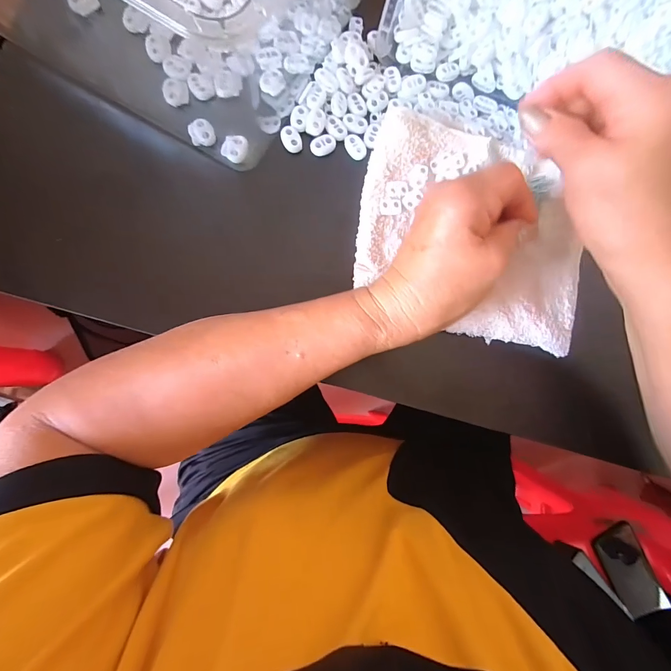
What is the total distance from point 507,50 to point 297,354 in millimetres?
322

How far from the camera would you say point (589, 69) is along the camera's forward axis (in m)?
0.192

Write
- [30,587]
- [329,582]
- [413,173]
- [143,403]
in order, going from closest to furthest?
[30,587]
[329,582]
[143,403]
[413,173]

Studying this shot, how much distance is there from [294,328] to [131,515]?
0.455ft

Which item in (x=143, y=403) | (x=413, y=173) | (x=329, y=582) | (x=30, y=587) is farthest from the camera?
(x=413, y=173)

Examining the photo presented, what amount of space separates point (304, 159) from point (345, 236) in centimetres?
7.9

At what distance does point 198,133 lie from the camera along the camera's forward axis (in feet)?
0.901

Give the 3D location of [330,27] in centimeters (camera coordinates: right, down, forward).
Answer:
(-0.5, -27.3, 30.7)

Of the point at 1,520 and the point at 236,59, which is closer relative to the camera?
the point at 1,520

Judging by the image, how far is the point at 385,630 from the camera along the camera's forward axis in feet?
0.558

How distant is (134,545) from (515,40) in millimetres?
460

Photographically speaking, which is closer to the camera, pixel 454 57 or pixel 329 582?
pixel 329 582

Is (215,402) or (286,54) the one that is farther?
(286,54)

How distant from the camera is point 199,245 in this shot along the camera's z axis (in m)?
0.294

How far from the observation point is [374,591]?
18.6cm

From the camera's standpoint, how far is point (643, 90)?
0.580 feet

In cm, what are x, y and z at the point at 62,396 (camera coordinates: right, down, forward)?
(-16.1, 3.6, 20.5)

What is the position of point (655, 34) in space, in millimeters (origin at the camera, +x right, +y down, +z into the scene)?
(274, -258, 298)

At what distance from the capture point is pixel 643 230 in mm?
190

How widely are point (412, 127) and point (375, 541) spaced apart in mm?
307

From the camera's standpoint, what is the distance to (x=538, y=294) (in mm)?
288

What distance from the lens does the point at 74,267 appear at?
268 mm

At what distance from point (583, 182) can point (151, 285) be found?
1.018 feet
